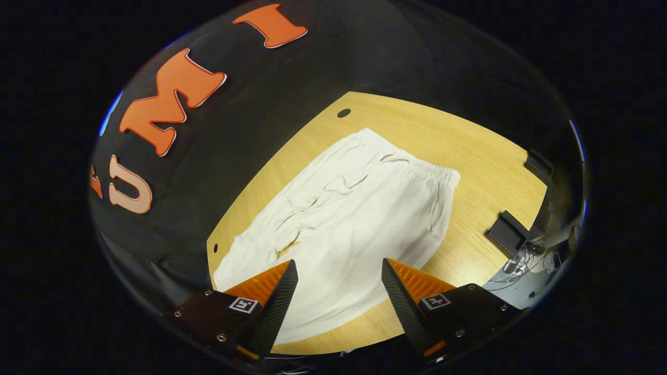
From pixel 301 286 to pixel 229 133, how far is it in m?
0.531

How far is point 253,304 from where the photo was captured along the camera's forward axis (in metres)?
0.062

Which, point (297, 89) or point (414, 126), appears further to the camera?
point (297, 89)

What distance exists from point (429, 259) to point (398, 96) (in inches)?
28.67

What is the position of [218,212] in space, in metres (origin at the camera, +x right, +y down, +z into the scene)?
(-0.513, 0.103, 0.601)

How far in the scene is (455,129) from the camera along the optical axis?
0.275 metres

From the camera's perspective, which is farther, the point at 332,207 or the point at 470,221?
the point at 332,207

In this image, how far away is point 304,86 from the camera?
474 millimetres

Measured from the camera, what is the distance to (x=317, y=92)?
0.522 meters

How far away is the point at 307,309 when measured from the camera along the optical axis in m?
0.239

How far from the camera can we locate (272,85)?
0.401 metres

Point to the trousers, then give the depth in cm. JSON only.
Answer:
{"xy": [344, 224], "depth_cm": 29.8}

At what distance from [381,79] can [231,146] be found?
66.0 cm

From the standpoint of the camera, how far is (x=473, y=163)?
227 mm

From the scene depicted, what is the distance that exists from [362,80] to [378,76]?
2.85 inches

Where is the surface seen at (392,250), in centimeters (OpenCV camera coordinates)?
(8.8, 10.2, 23.2)

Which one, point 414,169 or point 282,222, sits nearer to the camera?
point 414,169

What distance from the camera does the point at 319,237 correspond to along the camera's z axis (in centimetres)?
31.1

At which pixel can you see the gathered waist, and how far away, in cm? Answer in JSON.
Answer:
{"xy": [417, 166], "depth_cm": 28.0}
